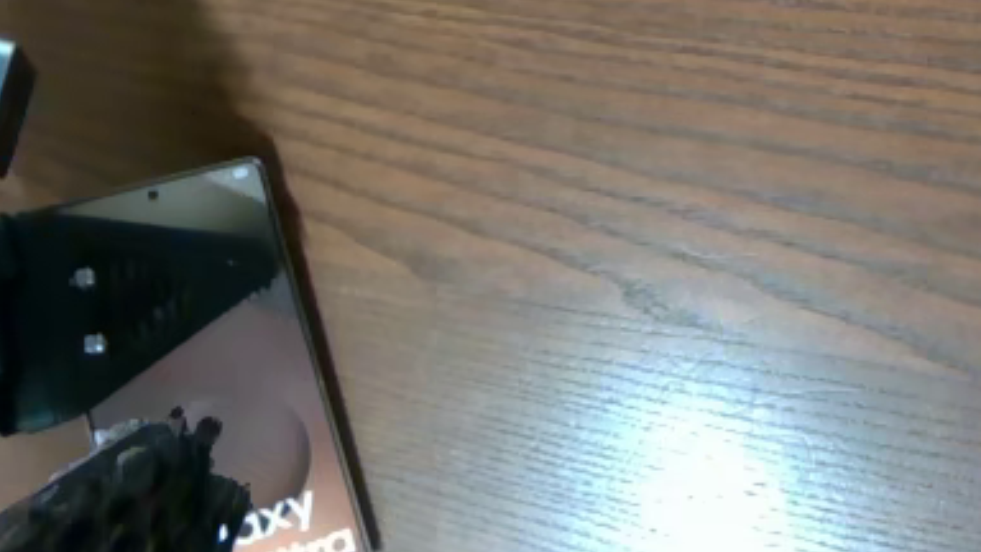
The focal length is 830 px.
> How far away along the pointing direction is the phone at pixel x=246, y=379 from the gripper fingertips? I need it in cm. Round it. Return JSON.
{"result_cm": 18}
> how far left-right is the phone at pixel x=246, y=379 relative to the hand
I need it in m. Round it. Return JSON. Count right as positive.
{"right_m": -0.13}
